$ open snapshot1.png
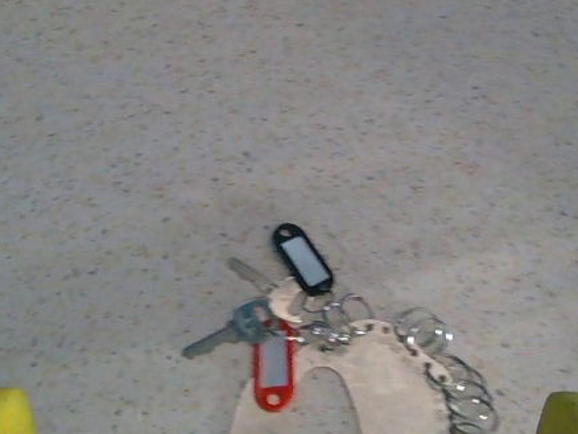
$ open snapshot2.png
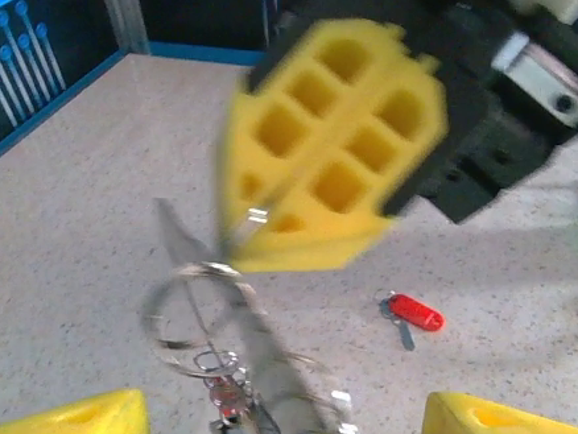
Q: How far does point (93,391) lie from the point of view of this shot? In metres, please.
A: 0.400 metres
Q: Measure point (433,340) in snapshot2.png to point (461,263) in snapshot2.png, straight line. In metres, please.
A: 0.093 metres
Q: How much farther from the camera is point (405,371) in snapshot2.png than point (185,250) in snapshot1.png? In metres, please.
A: 0.102 metres
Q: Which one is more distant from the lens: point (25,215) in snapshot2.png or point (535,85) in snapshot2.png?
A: Point (25,215) in snapshot2.png
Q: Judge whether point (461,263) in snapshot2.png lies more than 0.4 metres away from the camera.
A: Yes
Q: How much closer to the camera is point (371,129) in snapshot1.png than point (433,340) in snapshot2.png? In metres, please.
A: 0.075 metres
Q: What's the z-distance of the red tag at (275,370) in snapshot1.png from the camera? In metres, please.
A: 0.268 metres
